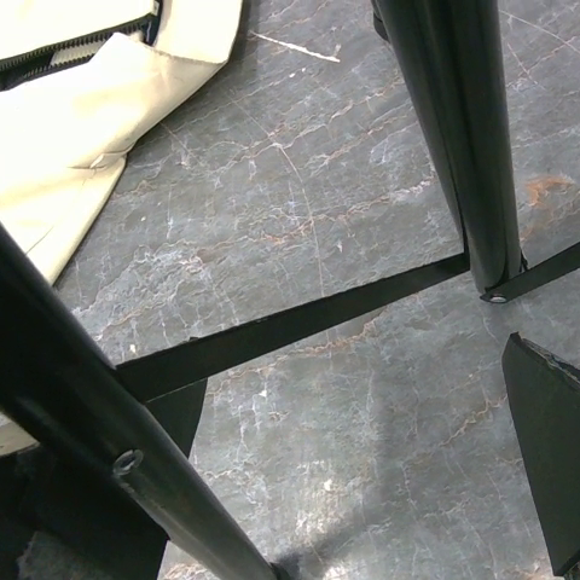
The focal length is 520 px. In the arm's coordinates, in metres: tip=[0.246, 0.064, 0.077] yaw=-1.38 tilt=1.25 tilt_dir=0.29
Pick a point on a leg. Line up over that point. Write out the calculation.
Leg: pixel (7, 326)
Where the gripper would land: (410, 389)
Offset right in the picture: about -0.011 m
Offset up in the picture: about -0.017 m, after correcting for the viewing angle (in raw pixels, the point is above the landing spot)
Picture right, in the arm's axes = (cos(yaw), sin(yaw)) = (cos(-1.38), sin(-1.38)) = (0.190, -0.982)
Picture up, in the arm's axes = (-sin(yaw), cos(yaw)) = (0.982, 0.190)
Move = offset right * picture right + offset up * picture up = -0.011 * (0.190, -0.982) + (-0.017) * (0.982, 0.190) = (-0.019, 0.008) m
New position = tip + move = (0.246, 0.064) + (-0.019, 0.008) = (0.227, 0.072) m
Length of the move = sqrt((-0.019)^2 + 0.008^2) = 0.021 m
Already lined up (within 0.02 m)? 0.021 >= 0.02, so no
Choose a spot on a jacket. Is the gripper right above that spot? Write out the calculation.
Jacket: pixel (32, 145)
Where the gripper would land: (410, 389)
Offset right in the picture: about -0.198 m
Offset up in the picture: about 0.138 m
Picture right, in the arm's axes = (cos(yaw), sin(yaw)) = (cos(-1.38), sin(-1.38)) = (0.190, -0.982)
Picture up, in the arm's axes = (-sin(yaw), cos(yaw)) = (0.982, 0.190)
Move = offset right * picture right + offset up * picture up = -0.198 * (0.190, -0.982) + 0.138 * (0.982, 0.190) = (0.098, 0.221) m
New position = tip + move = (0.246, 0.064) + (0.098, 0.221) = (0.344, 0.285) m
Length of the move = sqrt(0.098^2 + 0.221^2) = 0.242 m
Lined up (within 0.02 m)? 0.242 >= 0.02, so no
